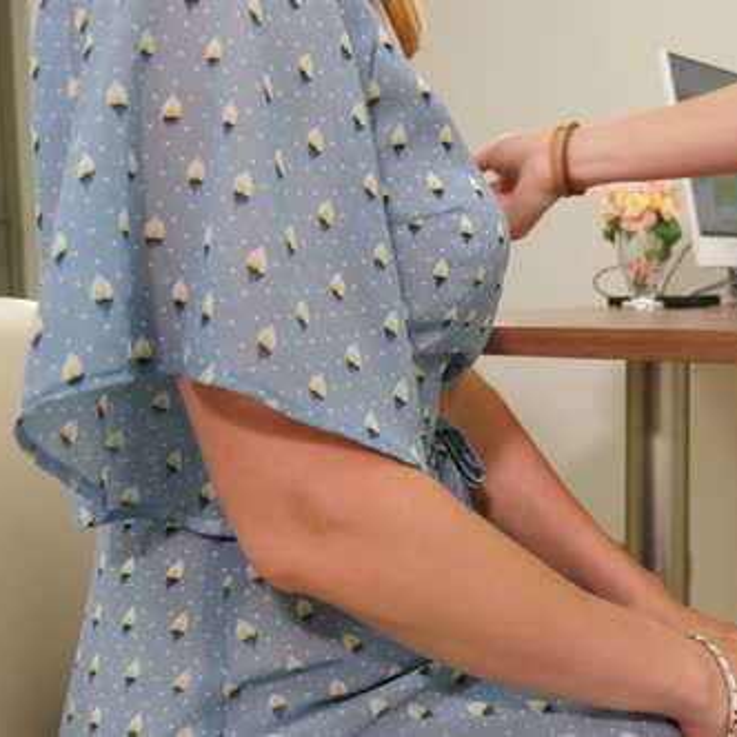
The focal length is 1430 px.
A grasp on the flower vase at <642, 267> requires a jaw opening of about 0.07 meters.
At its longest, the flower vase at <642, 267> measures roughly 0.11 meters.
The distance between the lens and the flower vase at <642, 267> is 2.07 meters.
